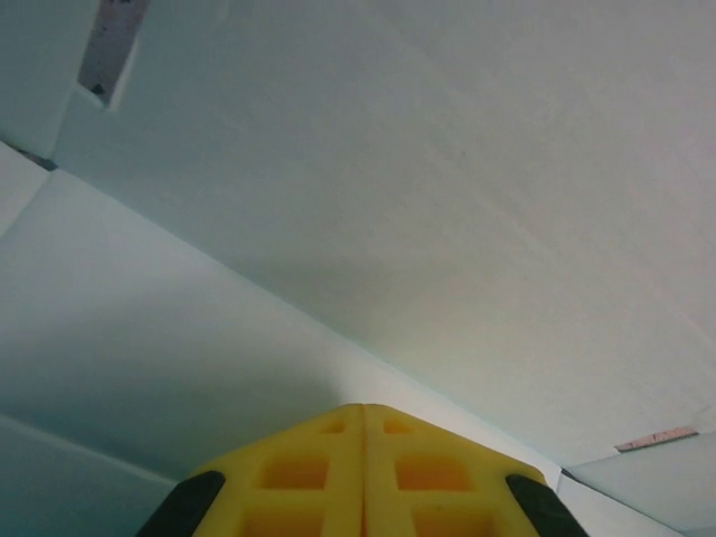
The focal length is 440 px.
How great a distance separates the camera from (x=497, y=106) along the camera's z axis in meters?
0.06

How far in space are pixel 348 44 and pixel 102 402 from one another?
0.238 feet

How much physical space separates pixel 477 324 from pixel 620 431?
0.06 metres

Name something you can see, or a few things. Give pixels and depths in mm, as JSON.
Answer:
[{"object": "card", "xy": [448, 168], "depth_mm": 69}]

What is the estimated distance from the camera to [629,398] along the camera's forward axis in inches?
4.09

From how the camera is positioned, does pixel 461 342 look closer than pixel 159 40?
No

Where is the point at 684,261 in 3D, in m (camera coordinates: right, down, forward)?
(0.056, -0.001, 0.074)

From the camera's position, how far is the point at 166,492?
3.10 inches

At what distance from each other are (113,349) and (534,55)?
8.4 centimetres

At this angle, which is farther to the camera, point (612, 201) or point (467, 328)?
point (467, 328)

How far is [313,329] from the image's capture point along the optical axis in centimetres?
10.1

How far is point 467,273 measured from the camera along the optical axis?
0.276 feet

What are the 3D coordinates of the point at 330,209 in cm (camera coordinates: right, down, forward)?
(-0.5, -1.1, 7.9)

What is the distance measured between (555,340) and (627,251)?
1.05 inches

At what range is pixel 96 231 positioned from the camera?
8.3 cm

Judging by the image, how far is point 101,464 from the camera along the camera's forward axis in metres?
0.07

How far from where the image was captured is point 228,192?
80mm
